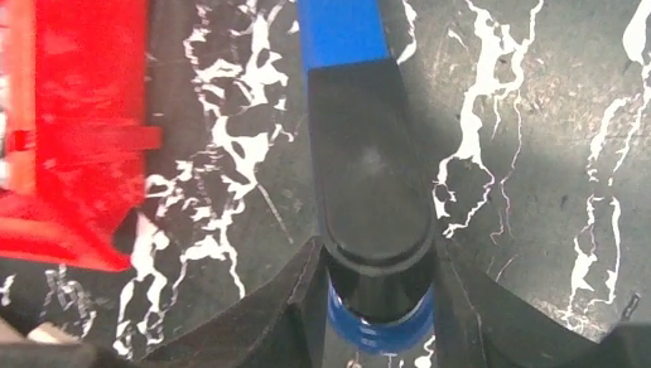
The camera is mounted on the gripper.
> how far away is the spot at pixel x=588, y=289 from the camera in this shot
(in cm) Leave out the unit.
22
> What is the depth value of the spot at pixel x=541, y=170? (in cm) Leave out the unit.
22
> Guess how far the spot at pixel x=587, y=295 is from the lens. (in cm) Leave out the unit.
22
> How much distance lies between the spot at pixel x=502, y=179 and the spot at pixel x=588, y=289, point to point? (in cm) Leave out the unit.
6
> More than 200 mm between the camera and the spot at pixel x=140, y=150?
Yep
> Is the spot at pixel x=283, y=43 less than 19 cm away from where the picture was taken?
Nope
